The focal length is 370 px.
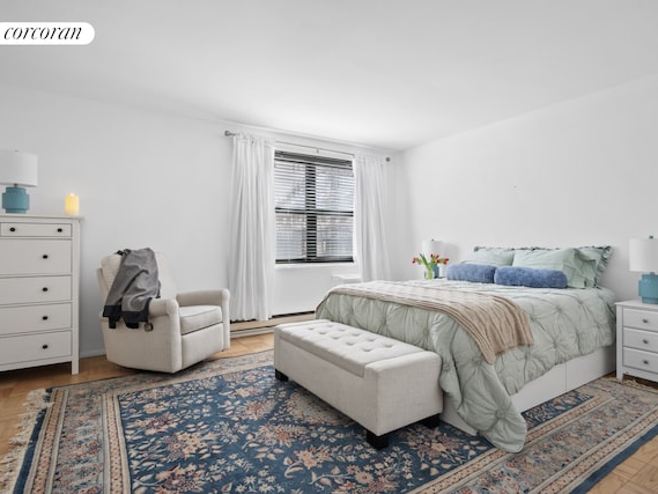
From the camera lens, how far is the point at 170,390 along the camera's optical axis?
2754 mm

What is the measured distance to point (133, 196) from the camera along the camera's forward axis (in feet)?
12.8

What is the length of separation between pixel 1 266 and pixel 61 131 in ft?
4.71

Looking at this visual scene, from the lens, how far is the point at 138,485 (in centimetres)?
166

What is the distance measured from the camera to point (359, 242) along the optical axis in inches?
209

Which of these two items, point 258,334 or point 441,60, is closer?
point 441,60

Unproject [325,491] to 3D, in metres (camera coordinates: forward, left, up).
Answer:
(1.59, 0.01, -1.05)

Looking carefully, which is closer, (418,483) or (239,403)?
(418,483)

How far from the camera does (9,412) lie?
95.8 inches

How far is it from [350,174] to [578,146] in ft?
9.14

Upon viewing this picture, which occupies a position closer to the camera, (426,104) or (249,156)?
(426,104)

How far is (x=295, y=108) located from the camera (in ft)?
12.7

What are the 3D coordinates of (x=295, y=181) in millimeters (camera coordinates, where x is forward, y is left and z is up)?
(4900, 437, 871)

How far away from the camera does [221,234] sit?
4360 mm

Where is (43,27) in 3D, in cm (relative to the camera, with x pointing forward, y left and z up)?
(251, 190, 146)

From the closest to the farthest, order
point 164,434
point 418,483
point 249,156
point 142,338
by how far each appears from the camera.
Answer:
point 418,483
point 164,434
point 142,338
point 249,156

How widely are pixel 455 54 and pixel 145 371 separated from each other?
359cm

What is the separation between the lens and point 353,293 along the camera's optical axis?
3013 mm

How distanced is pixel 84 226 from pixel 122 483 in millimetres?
2783

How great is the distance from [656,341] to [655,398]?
0.41m

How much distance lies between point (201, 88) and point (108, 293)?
6.52 ft

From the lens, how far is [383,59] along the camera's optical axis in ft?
9.38

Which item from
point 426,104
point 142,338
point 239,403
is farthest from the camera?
point 426,104
